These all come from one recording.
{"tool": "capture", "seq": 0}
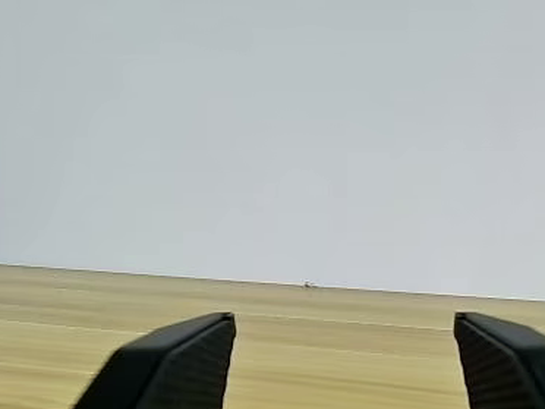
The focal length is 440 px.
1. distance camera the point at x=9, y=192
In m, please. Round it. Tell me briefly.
The camera is 0.91 metres from the point at x=9, y=192.
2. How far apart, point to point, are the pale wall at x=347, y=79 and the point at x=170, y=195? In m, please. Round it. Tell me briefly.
0.35 metres or so.
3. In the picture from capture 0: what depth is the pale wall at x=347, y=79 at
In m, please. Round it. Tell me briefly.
That's 0.70 metres.
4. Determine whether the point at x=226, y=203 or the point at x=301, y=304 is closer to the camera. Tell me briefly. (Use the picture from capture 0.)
The point at x=301, y=304 is in front.
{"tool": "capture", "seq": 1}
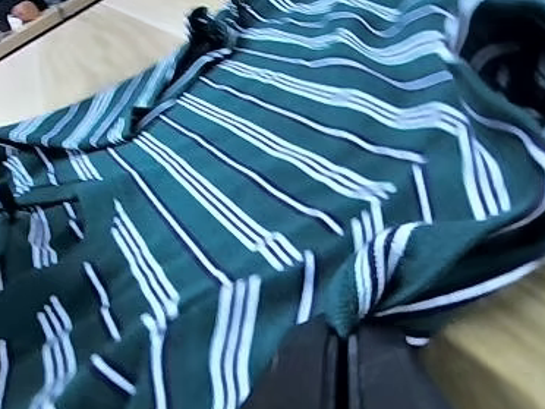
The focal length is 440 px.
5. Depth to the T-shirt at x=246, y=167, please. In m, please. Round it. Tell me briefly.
It's roughly 0.20 metres from the lens.
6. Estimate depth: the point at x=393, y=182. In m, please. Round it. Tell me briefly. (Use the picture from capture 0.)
I'd estimate 0.69 metres.
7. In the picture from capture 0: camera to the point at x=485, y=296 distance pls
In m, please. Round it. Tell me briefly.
Approximately 0.66 metres.
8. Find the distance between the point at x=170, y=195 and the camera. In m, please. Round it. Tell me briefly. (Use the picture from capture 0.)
Depth: 0.81 metres.
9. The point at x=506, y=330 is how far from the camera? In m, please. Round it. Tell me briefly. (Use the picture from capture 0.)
Approximately 0.07 metres.
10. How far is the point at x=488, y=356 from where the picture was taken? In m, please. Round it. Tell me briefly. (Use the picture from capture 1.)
Somewhere near 0.08 metres.
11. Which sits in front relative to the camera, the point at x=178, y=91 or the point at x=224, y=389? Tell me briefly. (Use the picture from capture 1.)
The point at x=224, y=389 is closest.
